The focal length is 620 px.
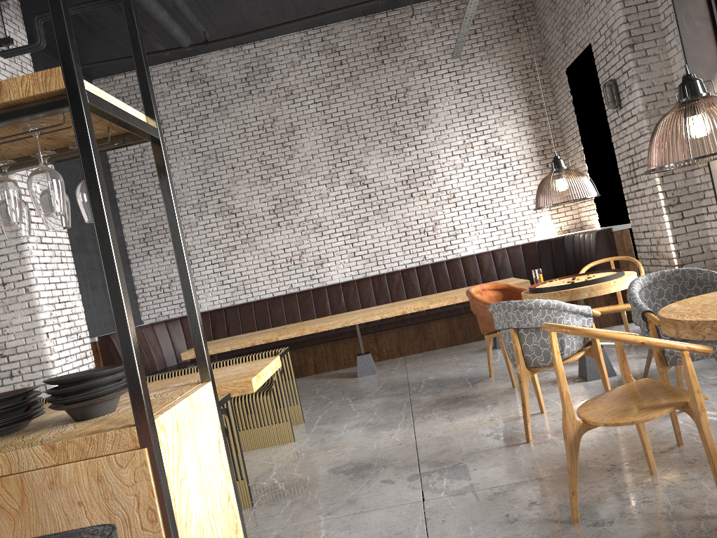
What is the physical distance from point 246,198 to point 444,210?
119 inches

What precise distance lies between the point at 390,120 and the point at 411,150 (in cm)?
56

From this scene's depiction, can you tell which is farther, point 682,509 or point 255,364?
point 255,364

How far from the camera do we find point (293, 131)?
944cm

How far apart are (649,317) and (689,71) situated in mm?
2897

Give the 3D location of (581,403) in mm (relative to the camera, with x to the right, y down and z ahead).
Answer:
(1634, 986, 4592)

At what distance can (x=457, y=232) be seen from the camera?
9.33 meters

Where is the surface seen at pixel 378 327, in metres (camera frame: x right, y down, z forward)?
(0.26, 0.79, 8.40)

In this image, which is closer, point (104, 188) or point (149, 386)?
point (104, 188)

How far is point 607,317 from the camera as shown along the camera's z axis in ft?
24.2

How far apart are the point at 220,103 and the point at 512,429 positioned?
7.06 m

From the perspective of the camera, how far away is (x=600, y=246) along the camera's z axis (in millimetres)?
7338

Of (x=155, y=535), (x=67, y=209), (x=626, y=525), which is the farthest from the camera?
(x=626, y=525)

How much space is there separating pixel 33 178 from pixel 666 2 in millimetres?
5602

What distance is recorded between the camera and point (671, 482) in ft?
9.88

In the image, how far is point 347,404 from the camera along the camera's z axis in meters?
6.21

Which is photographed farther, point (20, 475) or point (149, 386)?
point (149, 386)

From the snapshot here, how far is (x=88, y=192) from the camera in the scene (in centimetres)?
167

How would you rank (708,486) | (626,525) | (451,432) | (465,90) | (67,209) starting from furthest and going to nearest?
(465,90) > (451,432) > (708,486) > (626,525) > (67,209)

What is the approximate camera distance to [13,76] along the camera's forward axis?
251 inches

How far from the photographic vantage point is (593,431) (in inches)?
155

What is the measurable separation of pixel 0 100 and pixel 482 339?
288 inches

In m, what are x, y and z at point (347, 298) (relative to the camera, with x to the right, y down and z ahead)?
(-0.16, 0.43, 8.92)
